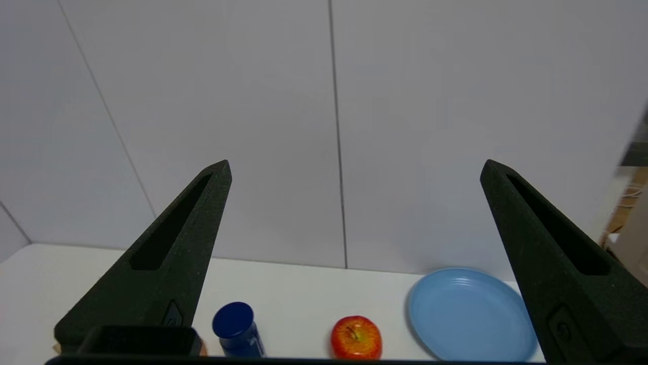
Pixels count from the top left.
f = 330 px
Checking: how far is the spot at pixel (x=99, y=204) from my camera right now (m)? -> Looks like 0.709 m.
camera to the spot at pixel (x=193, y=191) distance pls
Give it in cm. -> 9.9 cm.
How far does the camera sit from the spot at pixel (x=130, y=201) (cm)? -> Estimated at 68.8 cm.
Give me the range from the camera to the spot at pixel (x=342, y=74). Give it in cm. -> It's about 46.1 cm away.
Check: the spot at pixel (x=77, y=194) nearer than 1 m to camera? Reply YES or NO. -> YES
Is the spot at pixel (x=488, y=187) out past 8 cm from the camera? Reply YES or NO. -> YES
